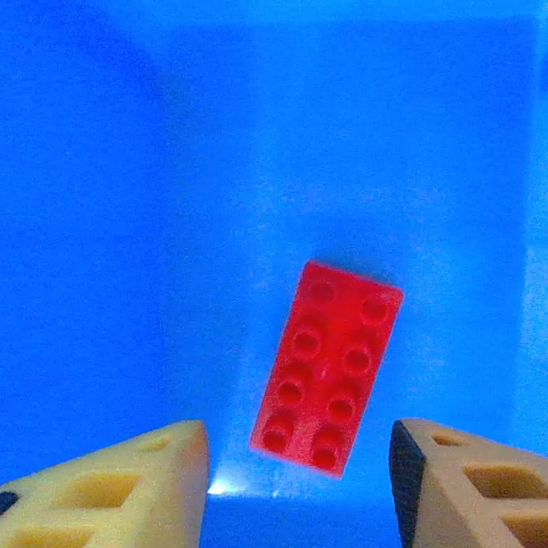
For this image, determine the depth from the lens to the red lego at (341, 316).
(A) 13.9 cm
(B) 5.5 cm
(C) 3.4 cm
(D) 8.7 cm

(A) 13.9 cm

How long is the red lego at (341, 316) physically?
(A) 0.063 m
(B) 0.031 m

(A) 0.063 m

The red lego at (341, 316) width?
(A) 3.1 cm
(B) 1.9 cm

(A) 3.1 cm

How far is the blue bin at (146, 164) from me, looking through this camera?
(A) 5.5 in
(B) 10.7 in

(A) 5.5 in

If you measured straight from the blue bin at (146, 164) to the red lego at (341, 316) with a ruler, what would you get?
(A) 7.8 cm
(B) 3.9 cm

(A) 7.8 cm

